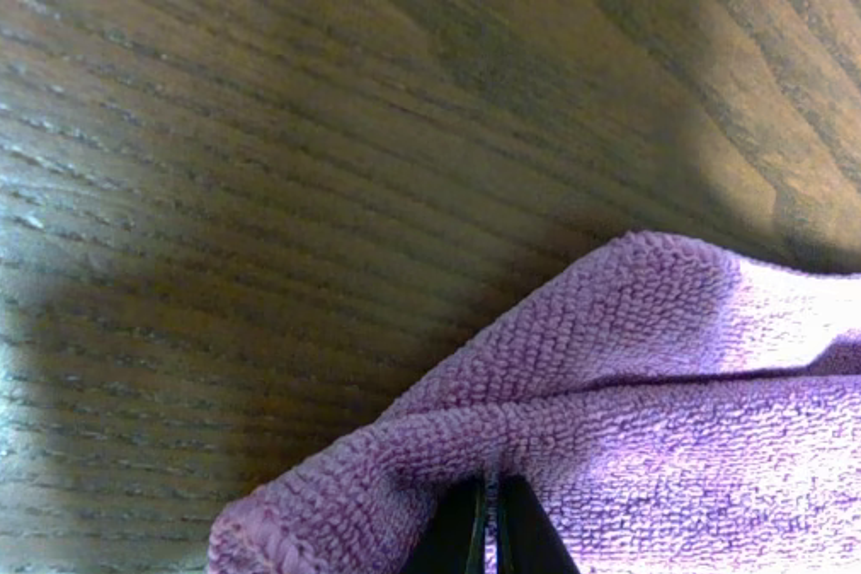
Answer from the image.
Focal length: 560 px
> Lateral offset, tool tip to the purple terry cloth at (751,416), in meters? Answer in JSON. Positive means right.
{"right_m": 0.052}
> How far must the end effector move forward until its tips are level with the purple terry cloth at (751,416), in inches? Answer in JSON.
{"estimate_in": 0.6}
